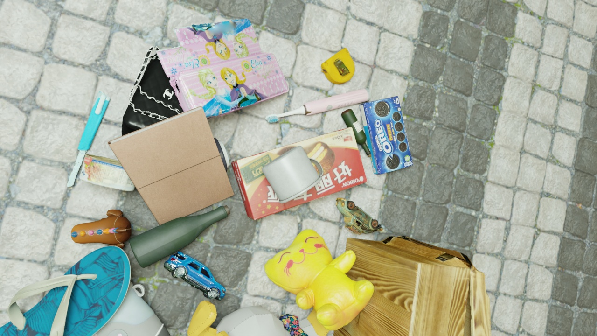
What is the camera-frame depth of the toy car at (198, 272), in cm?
75.4
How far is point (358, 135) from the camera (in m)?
0.855
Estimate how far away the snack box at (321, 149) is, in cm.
81.0
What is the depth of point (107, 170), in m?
0.676
